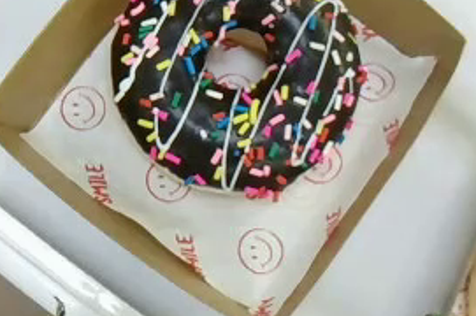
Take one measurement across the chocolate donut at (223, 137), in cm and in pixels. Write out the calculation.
Actual span ≈ 8.9 cm
Edge pixels: (113, 46), (356, 92)
Apparent span = √((356 - 113)² + (92 - 46)²) = 247 px
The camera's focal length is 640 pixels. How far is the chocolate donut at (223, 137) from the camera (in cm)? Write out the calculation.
Distance from the camera = focal length × actual span / apparent span = 640 × 8.9 / 247 = 23.1 cm
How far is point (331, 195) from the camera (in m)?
0.236
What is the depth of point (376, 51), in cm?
25.1
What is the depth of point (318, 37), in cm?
22.4
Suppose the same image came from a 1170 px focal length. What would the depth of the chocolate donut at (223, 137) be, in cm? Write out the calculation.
Distance from the camera = focal length × actual span / apparent span = 1170 × 8.9 / 247 = 42.2 cm
